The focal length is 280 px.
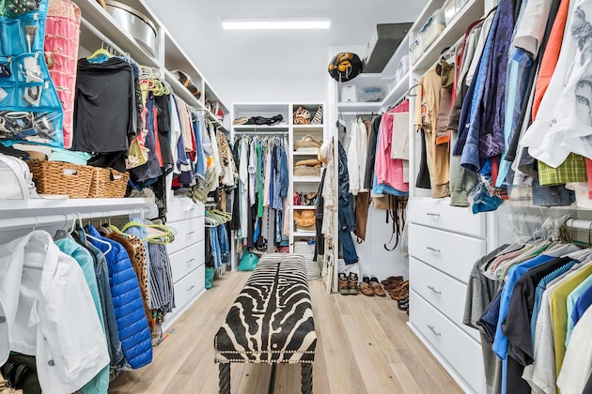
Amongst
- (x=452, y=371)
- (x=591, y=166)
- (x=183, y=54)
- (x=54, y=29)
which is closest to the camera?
(x=591, y=166)

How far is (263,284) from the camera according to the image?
1523 millimetres

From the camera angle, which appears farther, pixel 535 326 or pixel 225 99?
pixel 225 99

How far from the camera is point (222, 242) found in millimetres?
3215

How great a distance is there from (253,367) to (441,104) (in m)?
1.75

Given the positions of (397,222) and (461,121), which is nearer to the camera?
(461,121)

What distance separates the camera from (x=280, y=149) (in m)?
3.59

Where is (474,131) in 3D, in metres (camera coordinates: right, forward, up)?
(0.64, 1.01, 0.23)

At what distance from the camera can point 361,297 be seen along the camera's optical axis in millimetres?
2631

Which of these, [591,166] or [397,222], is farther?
[397,222]

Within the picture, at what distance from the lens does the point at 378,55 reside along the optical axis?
2.66 m

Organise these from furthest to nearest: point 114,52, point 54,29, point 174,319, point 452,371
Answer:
point 174,319, point 114,52, point 452,371, point 54,29

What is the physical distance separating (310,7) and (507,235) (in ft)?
8.41

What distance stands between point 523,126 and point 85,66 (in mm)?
1850

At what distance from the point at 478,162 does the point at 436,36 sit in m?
1.14

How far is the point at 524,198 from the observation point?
1006 millimetres

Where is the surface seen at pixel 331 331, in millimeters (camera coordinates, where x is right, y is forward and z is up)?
(245, 1955, -938)

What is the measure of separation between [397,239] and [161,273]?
2187 mm

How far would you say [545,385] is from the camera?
712mm

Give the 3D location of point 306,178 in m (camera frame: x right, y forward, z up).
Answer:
(0.14, 3.65, 0.24)

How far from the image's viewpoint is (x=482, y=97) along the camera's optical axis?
1009mm

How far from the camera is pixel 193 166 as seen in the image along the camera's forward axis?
2.31 meters

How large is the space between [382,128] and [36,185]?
2189 mm
